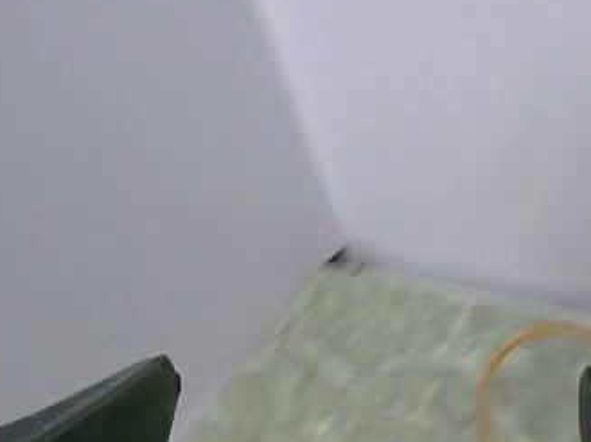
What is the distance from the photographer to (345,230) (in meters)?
0.92

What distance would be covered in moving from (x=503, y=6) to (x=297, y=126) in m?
0.30

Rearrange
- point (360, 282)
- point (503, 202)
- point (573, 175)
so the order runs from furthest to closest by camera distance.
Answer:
point (360, 282), point (503, 202), point (573, 175)

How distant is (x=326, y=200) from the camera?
2.935 ft

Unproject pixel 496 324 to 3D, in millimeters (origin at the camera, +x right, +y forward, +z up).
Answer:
(220, 745, -112)

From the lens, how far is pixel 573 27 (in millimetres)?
566

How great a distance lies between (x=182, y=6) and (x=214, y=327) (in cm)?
33.1

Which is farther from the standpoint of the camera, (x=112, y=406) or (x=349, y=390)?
(x=349, y=390)

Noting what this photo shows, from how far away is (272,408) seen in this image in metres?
0.76

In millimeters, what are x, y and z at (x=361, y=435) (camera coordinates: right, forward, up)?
(67, 693, -217)

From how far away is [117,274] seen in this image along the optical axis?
2.247 feet

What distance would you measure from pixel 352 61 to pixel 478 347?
32.4 centimetres

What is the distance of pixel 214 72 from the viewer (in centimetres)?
72.6

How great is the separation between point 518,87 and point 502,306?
25.3cm

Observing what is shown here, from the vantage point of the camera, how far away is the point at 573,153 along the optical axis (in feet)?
2.10

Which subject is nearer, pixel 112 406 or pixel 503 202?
pixel 112 406

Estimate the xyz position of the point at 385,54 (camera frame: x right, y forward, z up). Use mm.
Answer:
(89, 697, 160)

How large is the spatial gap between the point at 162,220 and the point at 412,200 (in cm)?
28.0

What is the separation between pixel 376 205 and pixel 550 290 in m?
0.23

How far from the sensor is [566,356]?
0.68 metres

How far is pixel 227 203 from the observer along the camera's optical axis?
0.77m

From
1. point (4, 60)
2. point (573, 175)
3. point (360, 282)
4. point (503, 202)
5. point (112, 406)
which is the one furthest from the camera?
point (360, 282)
